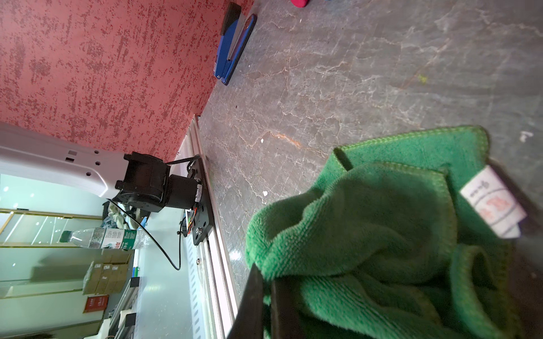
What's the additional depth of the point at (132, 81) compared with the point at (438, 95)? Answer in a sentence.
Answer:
Taking the point at (438, 95) as the reference, the point at (132, 81) is farther away by 38.3 cm.
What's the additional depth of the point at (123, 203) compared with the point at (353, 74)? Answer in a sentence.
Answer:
Taking the point at (353, 74) as the reference, the point at (123, 203) is farther away by 11.6 cm.
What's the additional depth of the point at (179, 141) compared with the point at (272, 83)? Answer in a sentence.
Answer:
Taking the point at (272, 83) as the reference, the point at (179, 141) is farther away by 35.8 cm.
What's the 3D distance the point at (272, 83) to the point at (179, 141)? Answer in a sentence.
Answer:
The straight-line distance between the point at (272, 83) and the point at (179, 141) is 48.2 cm.
